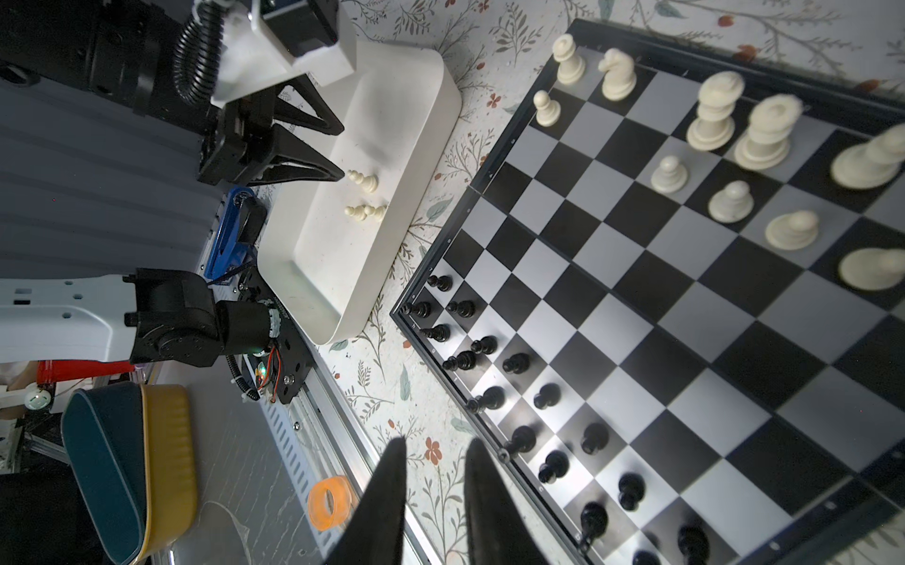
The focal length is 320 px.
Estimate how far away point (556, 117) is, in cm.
21.3
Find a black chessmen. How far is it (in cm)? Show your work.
Location: (629, 483)
Opposite edges: (631, 473), (631, 511)
Span in pixels = 511 - 473 = 38 px
Actual span: about 1.9 cm
Depth = focal length * actual span / span in pixels = 320 * 1.9 / 38 = 16.0 cm
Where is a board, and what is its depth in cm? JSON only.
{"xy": [705, 340], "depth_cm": 15.7}
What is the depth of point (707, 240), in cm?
16.2
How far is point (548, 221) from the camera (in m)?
0.211
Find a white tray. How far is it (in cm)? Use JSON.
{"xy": [325, 255], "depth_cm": 38.1}
